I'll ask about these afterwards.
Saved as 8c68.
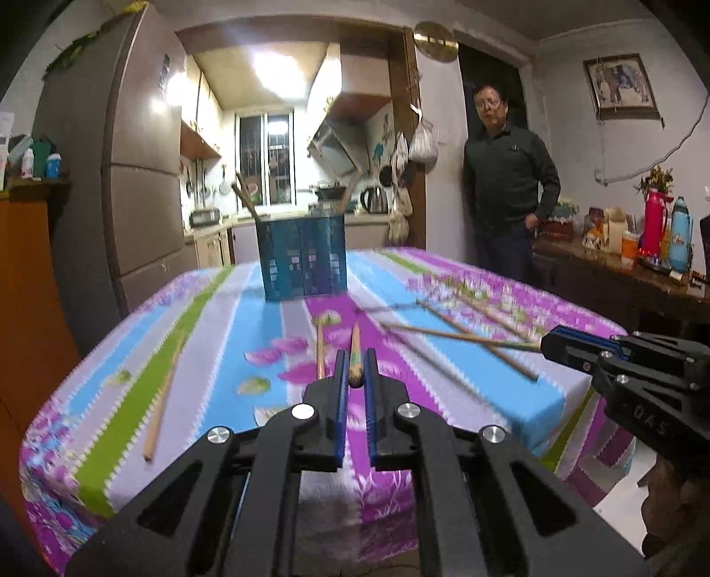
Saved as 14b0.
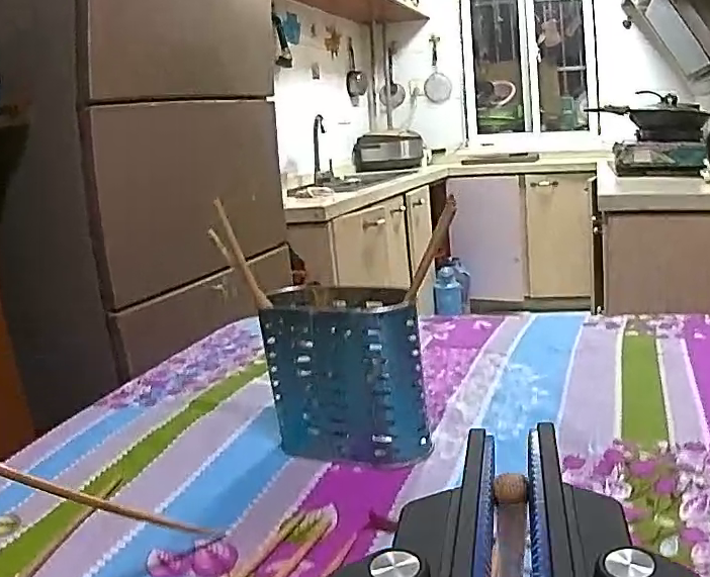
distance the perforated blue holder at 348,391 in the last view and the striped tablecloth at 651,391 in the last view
It comes to 0.308 m.
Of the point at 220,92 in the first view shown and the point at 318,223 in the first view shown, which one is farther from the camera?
I think the point at 220,92 in the first view shown.
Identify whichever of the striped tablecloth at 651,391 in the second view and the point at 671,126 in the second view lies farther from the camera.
That's the point at 671,126 in the second view.
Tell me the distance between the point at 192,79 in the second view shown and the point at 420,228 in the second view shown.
Roughly 1.686 m in a straight line.
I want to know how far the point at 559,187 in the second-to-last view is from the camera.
The depth is 1.056 m.
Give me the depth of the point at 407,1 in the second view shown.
Somewhere near 2.999 m.
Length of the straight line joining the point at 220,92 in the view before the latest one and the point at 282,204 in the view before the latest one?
The distance is about 1.753 m.
